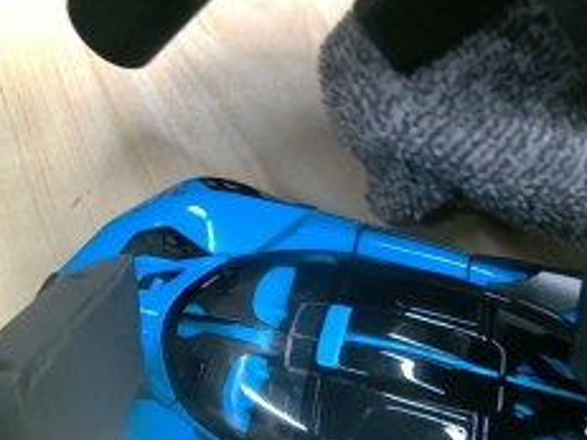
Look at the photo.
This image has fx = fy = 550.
How far is the grey terry cloth near [534, 153] from the point at [362, 395]?
[1] 171 mm [2] 59 mm [3] 100 mm

[2]

What's the depth to the grey terry cloth near [534, 153]?
[1] 110 mm [2] 177 mm [3] 68 mm [4] 284 mm

[1]

Distance from camera: which is greater, the point at [318, 364] or the point at [331, 108]?
[1] the point at [318, 364] [2] the point at [331, 108]

[2]

Need depth of the point at [191, 344] from the camera.
[1] 60 mm [2] 38 mm [3] 154 mm [4] 96 mm

[4]

How far does the point at [362, 395] lie from the point of view of this shot?
[1] 48 mm [2] 97 mm

[2]

i need the depth for the point at [428, 387]
[1] 97 mm [2] 66 mm

[1]

How far from the point at [77, 413] is the point at [428, 387]?
[1] 121 mm [2] 59 mm [3] 28 mm [4] 251 mm

[2]

I want to know how far the point at [148, 148] is from the camera.
[1] 161 mm [2] 37 mm [3] 77 mm [4] 18 mm

[1]

